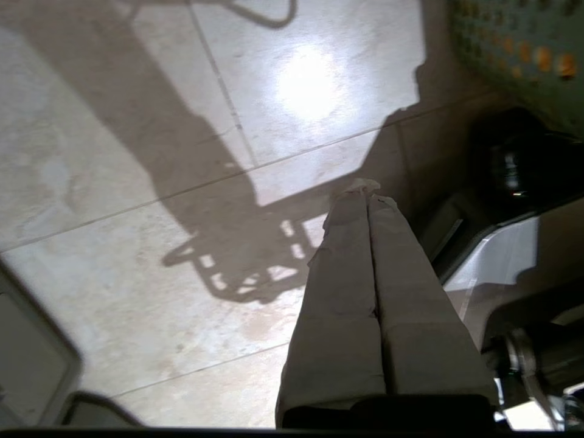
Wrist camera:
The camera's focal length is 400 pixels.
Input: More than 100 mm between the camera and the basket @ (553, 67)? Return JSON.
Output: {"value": true}
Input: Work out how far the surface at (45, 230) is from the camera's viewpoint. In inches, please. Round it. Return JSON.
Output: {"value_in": 25}
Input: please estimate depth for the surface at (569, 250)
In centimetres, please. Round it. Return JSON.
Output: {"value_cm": 35}
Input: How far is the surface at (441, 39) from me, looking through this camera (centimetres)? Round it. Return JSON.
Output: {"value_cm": 53}
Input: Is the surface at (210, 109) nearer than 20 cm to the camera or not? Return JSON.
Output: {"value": false}
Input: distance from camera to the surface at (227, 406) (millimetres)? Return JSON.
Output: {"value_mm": 889}
